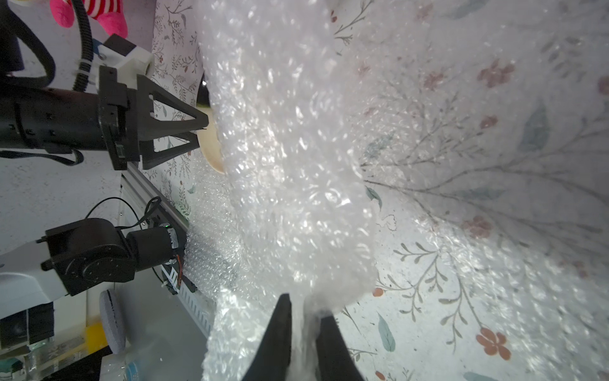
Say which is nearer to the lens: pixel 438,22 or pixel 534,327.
Pixel 534,327.
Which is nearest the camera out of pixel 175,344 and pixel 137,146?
Pixel 137,146.
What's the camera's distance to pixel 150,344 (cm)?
~49.5 cm.
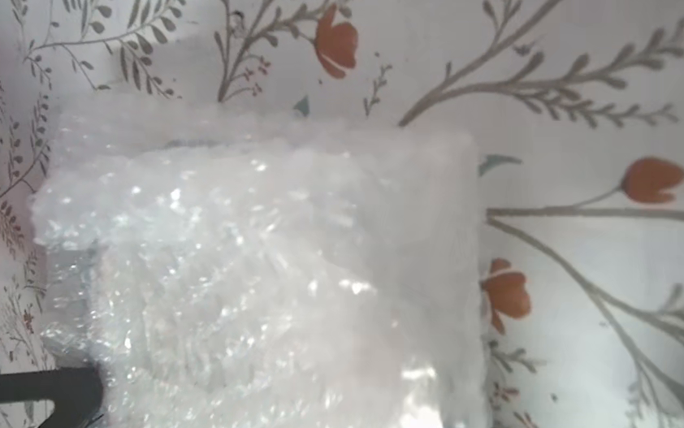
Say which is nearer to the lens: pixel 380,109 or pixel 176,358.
Pixel 380,109.
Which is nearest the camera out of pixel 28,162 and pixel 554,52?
Pixel 554,52.
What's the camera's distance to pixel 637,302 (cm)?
~10.1 cm.
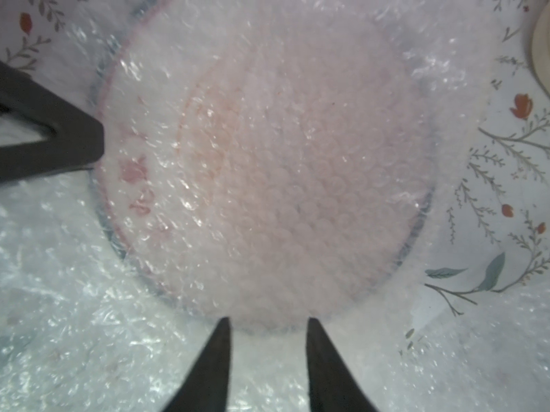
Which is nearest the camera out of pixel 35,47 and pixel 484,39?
Pixel 35,47.
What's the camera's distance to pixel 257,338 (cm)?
~14.2 cm.
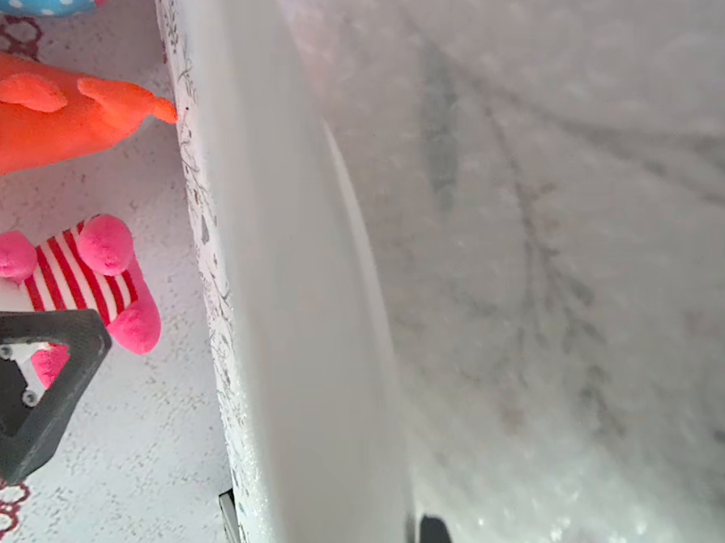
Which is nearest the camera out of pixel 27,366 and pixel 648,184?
Pixel 648,184.
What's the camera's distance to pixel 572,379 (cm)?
~10.1 cm.
